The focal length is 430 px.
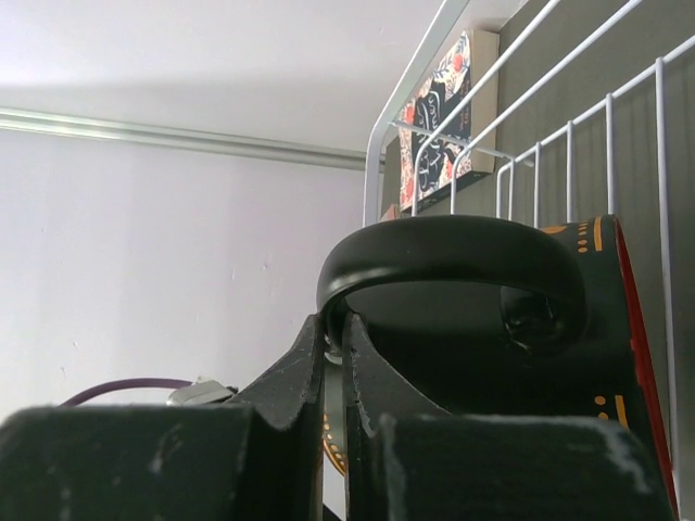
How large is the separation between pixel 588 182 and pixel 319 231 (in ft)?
1.961

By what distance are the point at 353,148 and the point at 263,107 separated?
210 mm

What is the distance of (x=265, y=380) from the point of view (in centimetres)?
8.8

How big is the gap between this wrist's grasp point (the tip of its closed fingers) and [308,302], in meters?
0.664

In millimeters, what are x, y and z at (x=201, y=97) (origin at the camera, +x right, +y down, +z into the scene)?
(-204, -234, 591)

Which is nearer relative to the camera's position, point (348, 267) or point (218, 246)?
point (348, 267)

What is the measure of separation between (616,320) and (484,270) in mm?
64

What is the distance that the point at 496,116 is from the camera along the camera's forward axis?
1.181 feet

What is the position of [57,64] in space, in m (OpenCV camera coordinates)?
(-0.359, -0.247, 0.519)

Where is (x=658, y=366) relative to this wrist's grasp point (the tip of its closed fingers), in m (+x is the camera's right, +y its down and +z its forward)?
(0.141, 0.025, 0.037)

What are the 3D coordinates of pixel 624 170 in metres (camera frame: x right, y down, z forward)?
(0.144, -0.048, 0.218)

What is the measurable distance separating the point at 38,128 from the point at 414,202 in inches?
26.07

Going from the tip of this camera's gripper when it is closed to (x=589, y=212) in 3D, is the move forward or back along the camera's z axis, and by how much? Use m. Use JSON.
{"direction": "forward", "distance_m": 0.090}

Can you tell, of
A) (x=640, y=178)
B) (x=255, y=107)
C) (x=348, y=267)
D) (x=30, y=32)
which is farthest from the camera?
(x=255, y=107)

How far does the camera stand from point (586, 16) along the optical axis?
260 mm

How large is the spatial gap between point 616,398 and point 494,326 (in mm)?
45

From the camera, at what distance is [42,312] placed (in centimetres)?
73.0

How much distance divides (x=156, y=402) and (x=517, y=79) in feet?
2.486

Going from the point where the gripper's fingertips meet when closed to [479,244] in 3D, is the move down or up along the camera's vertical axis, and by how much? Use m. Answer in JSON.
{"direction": "up", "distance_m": 0.025}

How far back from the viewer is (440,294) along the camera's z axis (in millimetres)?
168

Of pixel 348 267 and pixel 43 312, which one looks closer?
pixel 348 267

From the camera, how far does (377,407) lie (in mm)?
72

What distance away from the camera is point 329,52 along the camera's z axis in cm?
44.8

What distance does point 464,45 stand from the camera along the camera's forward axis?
0.377 meters

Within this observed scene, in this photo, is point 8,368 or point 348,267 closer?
point 348,267

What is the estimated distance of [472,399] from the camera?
0.150 meters

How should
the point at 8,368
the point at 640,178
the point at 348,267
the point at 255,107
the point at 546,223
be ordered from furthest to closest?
the point at 8,368, the point at 255,107, the point at 546,223, the point at 640,178, the point at 348,267
